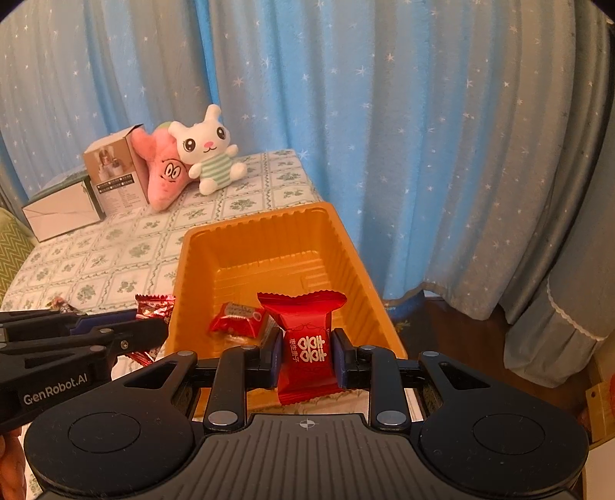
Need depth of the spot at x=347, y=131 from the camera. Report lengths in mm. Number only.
763
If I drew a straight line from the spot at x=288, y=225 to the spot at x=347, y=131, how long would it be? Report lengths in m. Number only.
0.508
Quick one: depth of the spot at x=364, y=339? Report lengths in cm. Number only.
27.8
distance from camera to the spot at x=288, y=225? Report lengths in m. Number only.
0.406
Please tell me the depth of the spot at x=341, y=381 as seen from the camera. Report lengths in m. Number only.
0.097
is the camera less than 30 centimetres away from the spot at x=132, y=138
nope
